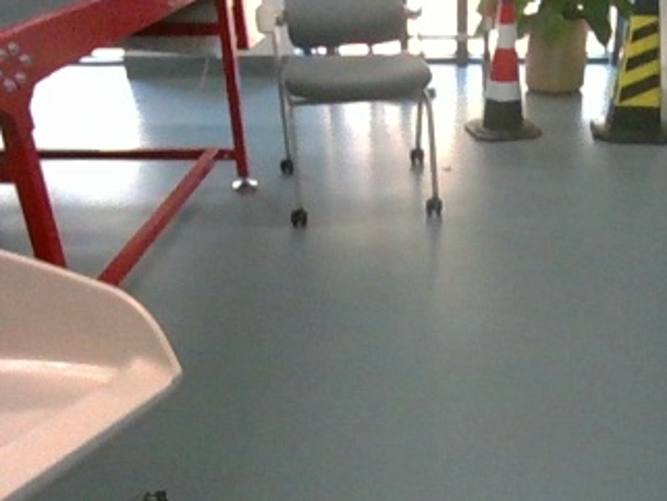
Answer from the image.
[request] Which of the spot at (94, 406) and the spot at (69, 48) is at the front, depth-wise?
[A] the spot at (94, 406)
[B] the spot at (69, 48)
[reply] A
[request] Let me know the depth of the spot at (46, 445).
[A] 160 millimeters
[B] 739 millimeters
[C] 444 millimeters
[D] 267 millimeters
[reply] D
[request] What distance is the spot at (30, 262) from the camera at?
[A] 331 millimeters
[B] 156 millimeters
[reply] A
[request] At what distance from the camera does the spot at (21, 425) appear?
[A] 419 millimeters
[B] 203 millimeters
[C] 141 millimeters
[D] 291 millimeters
[reply] D
[request] does the spot at (119, 306) exceed 230 millimeters in distance from the camera
[A] No
[B] Yes
[reply] B
[request] I'd like the distance from the camera to the spot at (40, 406).
[A] 300 millimeters
[B] 683 millimeters
[C] 453 millimeters
[D] 199 millimeters
[reply] A
